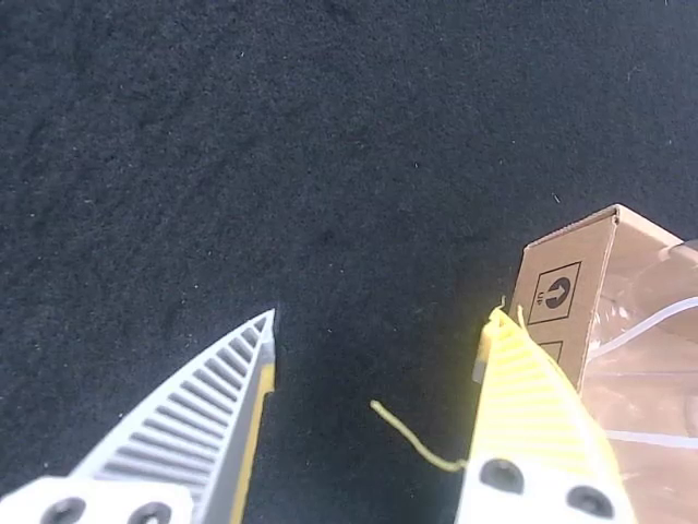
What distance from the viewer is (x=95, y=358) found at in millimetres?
158

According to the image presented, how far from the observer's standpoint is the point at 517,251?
0.216 meters

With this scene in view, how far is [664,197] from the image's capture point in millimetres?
251

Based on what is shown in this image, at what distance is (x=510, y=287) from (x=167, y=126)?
0.152 meters

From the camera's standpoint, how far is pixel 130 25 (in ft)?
0.626

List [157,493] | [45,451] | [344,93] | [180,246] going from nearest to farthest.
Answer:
[157,493] → [45,451] → [180,246] → [344,93]

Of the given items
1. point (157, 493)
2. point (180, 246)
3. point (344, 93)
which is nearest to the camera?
point (157, 493)

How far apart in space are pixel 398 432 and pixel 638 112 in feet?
0.693

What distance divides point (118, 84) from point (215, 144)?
0.132 ft

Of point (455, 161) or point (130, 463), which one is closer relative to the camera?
point (130, 463)

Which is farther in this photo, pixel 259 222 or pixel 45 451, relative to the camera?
pixel 259 222

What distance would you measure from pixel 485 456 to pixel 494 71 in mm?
206

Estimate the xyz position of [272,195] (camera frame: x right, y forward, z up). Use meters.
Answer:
(-0.025, 0.190, 0.023)

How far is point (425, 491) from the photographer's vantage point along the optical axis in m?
0.178

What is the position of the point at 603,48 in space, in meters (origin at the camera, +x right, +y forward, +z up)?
(0.144, 0.268, 0.111)

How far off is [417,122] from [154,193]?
11.4 cm

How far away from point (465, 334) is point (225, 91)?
0.135 meters

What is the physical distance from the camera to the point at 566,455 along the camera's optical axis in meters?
0.084

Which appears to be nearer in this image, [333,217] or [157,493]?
[157,493]

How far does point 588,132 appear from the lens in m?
0.247

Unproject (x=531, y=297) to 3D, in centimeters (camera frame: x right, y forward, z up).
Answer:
(7.5, 19.1, -1.6)

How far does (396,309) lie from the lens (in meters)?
0.192

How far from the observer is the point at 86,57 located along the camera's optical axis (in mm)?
182
